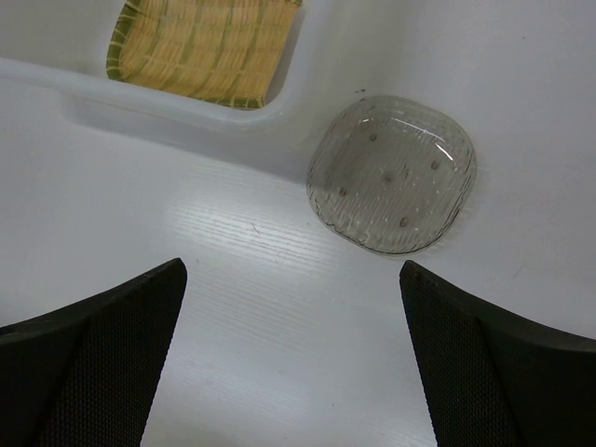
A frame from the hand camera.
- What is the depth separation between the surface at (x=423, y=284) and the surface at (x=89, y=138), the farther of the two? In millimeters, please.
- Close to 330 millimeters.
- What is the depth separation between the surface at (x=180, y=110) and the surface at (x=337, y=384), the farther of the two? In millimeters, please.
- Close to 60 millimeters.
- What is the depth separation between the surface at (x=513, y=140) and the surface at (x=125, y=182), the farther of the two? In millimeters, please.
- Close to 95 millimeters.
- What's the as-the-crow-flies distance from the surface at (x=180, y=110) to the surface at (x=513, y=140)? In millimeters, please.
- My estimate is 289 millimeters.
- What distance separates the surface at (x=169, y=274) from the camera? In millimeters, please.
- Estimated at 131 millimeters.
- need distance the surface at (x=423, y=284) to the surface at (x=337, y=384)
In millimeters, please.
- Looks like 248 millimeters.
